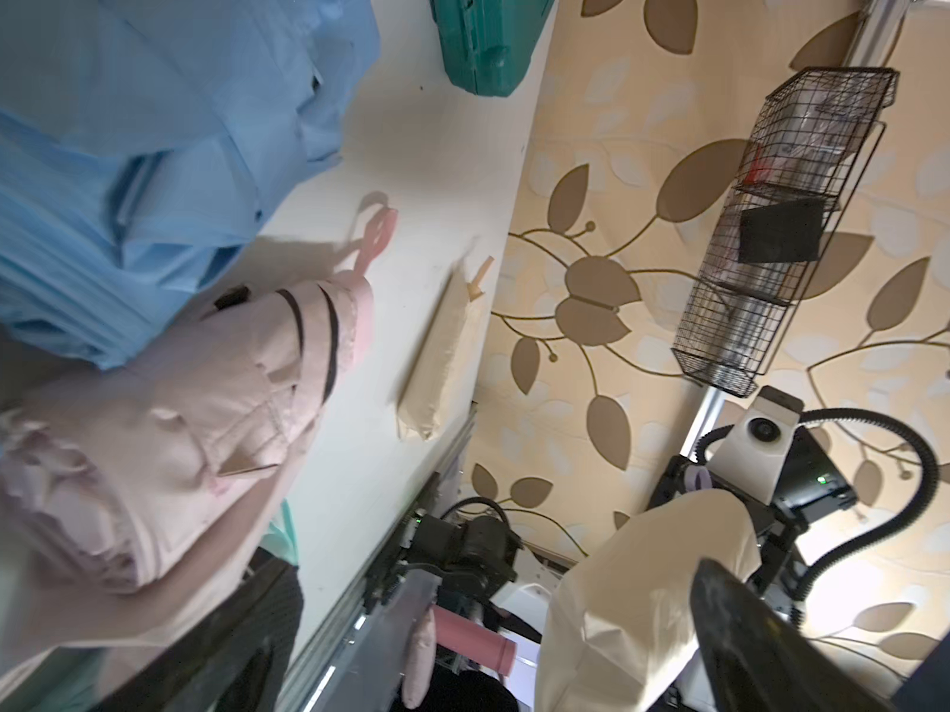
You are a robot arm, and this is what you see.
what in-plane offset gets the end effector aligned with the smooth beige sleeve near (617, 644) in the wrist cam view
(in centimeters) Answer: Go 4.7 cm to the right and 7.4 cm down.
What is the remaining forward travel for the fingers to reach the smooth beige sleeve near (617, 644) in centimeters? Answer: Still 2.7 cm.
